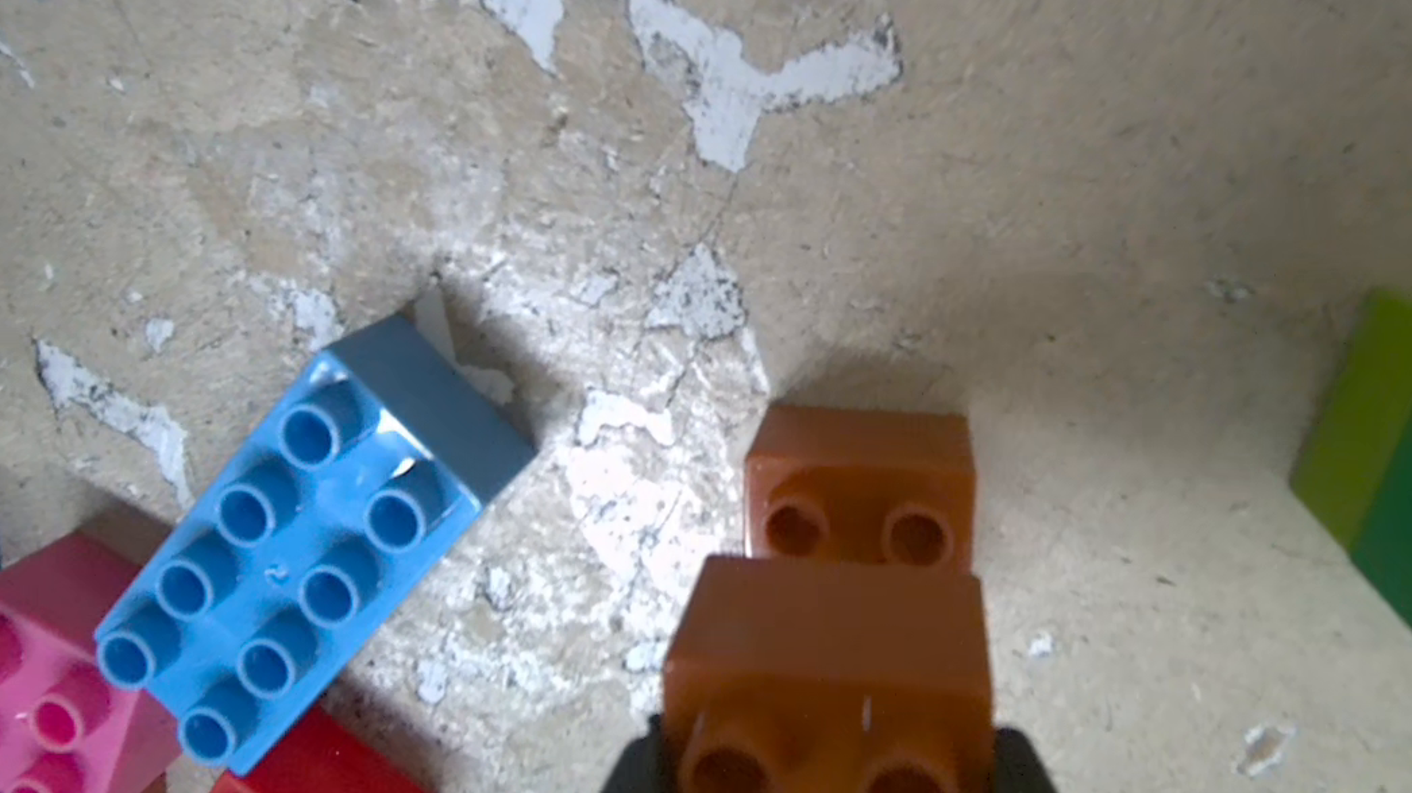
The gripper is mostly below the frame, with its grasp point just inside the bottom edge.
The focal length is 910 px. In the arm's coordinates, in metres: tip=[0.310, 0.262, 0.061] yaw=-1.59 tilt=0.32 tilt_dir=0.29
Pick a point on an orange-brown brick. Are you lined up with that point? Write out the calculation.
Orange-brown brick: pixel (825, 669)
Where the gripper would land: (818, 788)
Gap right in the image ≈ 0.001 m
Gap up in the image ≈ 0.016 m
Image right, in the arm's axes = (cos(yaw), sin(yaw)) = (cos(-1.59), sin(-1.59)) = (-0.019, -1.000)
Image up, in the arm's axes = (-sin(yaw), cos(yaw)) = (1.000, -0.019)
Move = gap right × image right + gap up × image up = 0.001 × (-0.019, -1.000) + 0.016 × (1.000, -0.019) = (0.016, -0.001) m
New position = tip + move = (0.310, 0.262) + (0.016, -0.001) = (0.326, 0.261) m
Length of the move = √(0.016² + (-0.001)²) = 0.016 m
Lined up (within 0.02 m)? 0.016 < 0.02, so yes
